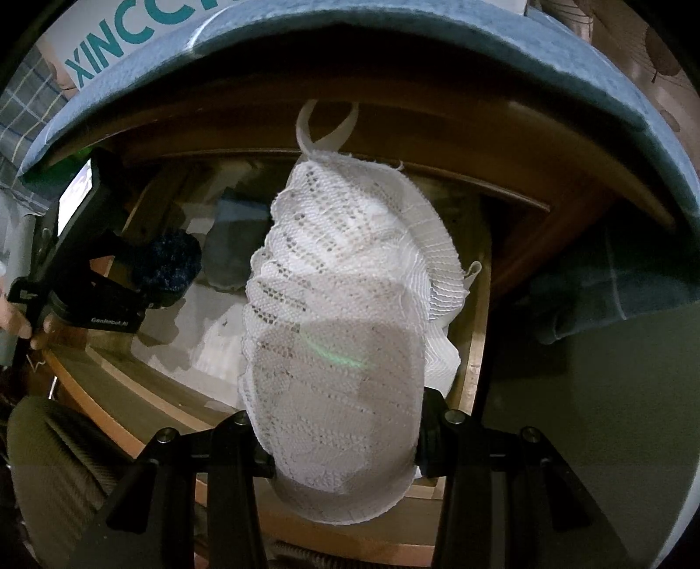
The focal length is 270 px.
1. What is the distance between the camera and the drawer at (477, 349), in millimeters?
164
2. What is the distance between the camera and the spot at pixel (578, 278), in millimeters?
127
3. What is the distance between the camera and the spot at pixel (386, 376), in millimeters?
71
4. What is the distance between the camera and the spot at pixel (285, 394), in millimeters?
70
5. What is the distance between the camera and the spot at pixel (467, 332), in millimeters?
182
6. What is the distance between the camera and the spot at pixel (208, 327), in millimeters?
251
